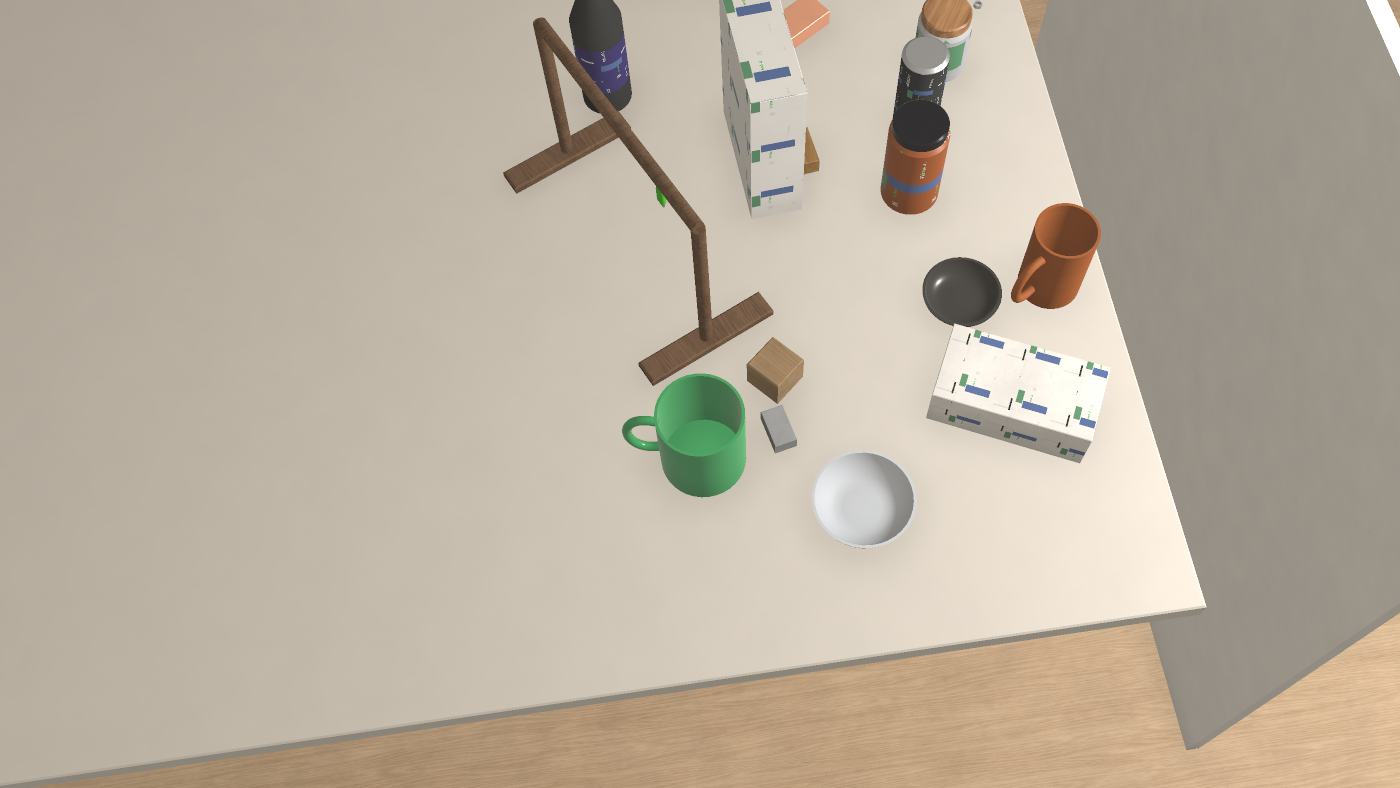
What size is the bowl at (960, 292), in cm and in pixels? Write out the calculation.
Real span ≈ 8.7 cm
Opposite edges: (922, 292), (1001, 292)
Span in pixels = 1001 - 922 = 79 px
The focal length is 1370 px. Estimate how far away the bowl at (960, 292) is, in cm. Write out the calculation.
Depth = focal length · real span / span in pixels = 1370 · 8.7 / 79 = 150.9 cm
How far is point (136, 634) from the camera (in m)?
1.41
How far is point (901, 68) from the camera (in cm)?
154.1
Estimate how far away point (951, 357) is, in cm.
144.6
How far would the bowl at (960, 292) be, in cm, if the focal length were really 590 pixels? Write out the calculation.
Depth = focal length · real span / span in pixels = 590 · 8.7 / 79 = 65.0 cm
